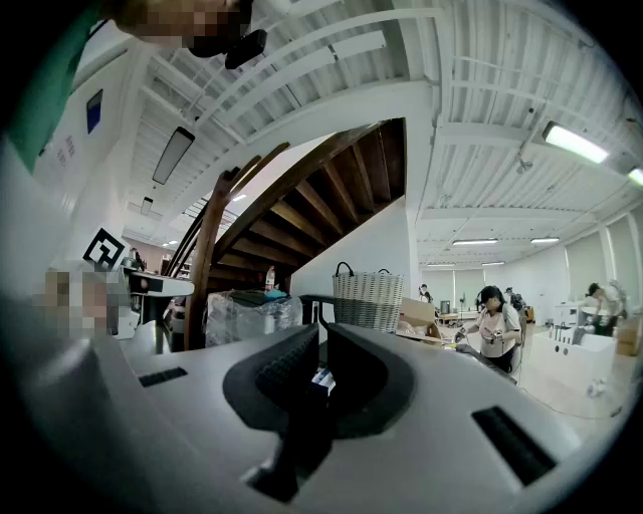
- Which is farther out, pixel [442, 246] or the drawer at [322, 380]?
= pixel [442, 246]
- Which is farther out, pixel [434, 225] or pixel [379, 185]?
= pixel [434, 225]
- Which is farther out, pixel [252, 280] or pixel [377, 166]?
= pixel [252, 280]
